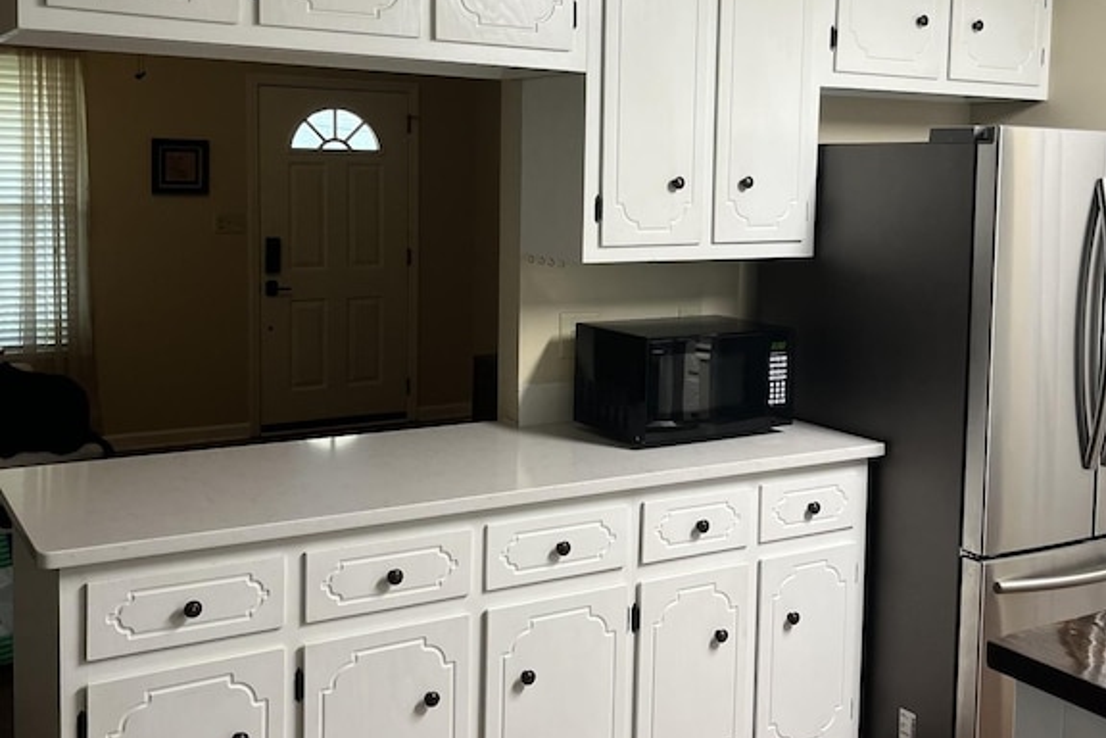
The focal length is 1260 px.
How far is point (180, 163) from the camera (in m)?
6.445
